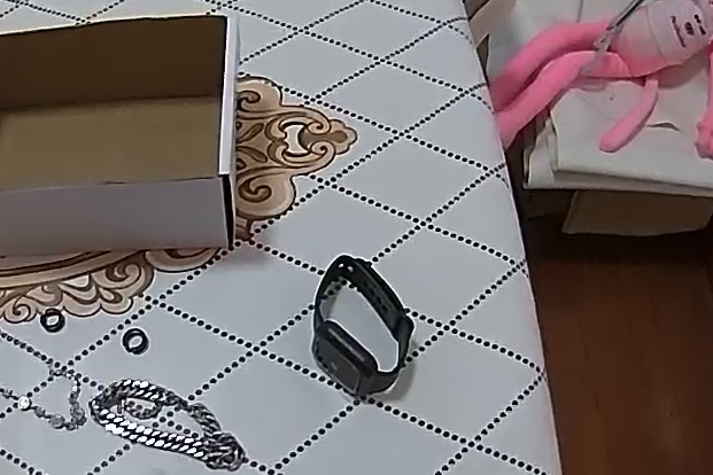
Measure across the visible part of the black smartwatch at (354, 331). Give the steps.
Actual size ≈ 5.7 cm
Endpoints: (320, 366), (393, 292)
Size in the image = √((393 - 320)² + (366 - 292)²) = 104 px
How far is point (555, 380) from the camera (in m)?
0.858
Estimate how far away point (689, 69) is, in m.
0.806
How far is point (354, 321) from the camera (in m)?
0.389
